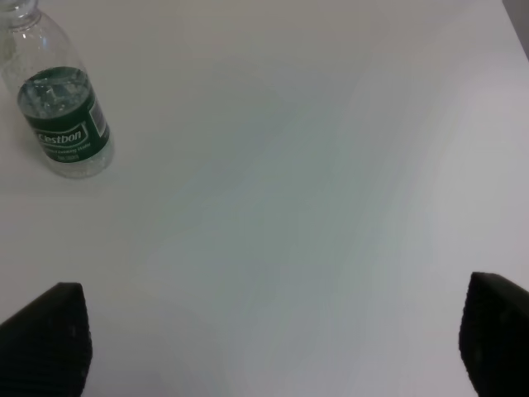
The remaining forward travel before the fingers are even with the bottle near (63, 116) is 26 cm.
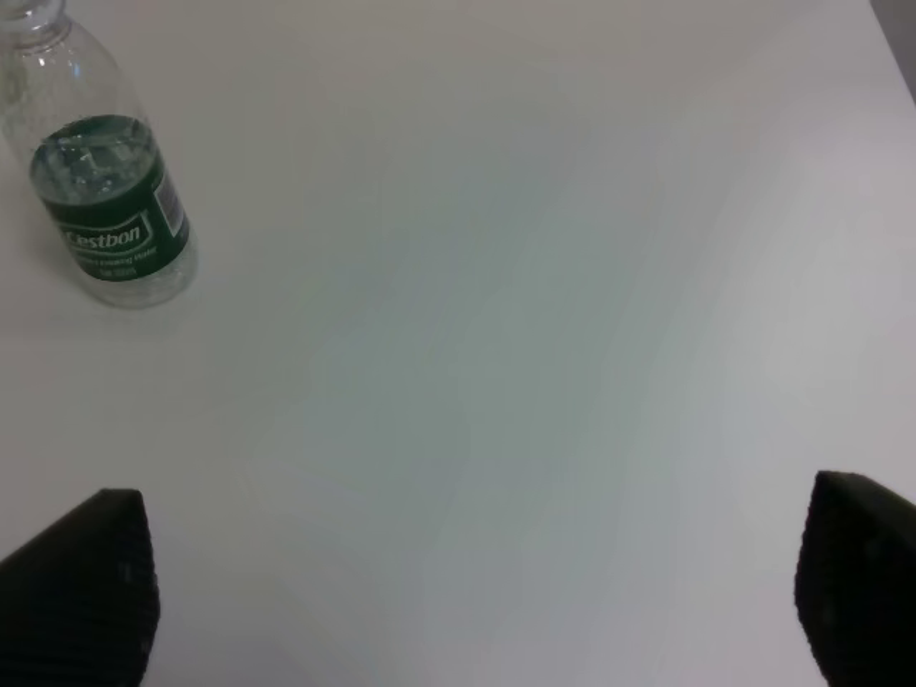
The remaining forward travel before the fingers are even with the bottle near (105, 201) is 26 cm.
